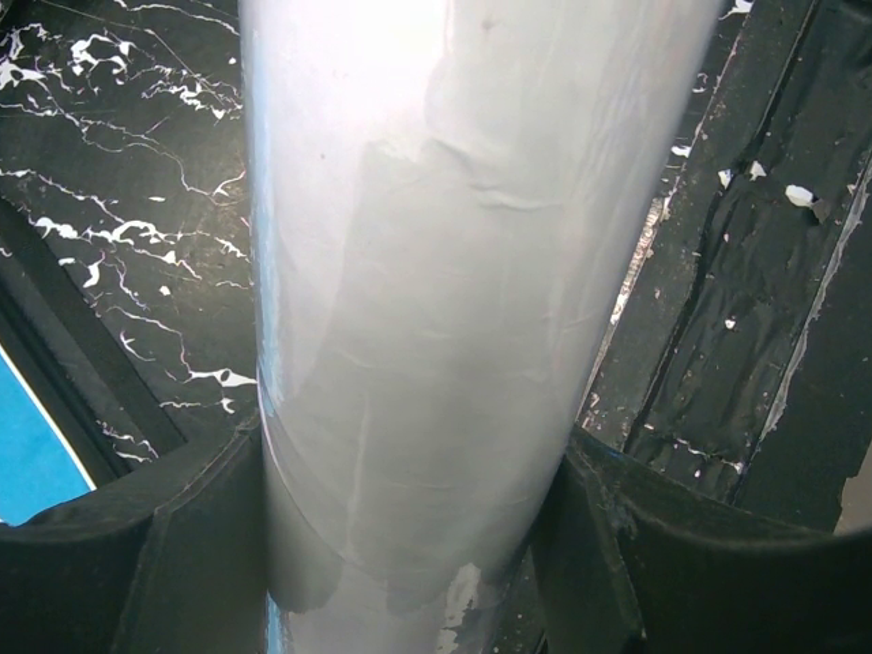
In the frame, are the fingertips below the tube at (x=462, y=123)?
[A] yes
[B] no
[A] yes
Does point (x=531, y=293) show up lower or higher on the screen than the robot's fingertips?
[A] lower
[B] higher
[B] higher
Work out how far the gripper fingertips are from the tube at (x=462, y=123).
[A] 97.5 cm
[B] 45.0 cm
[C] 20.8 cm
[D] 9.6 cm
[D] 9.6 cm
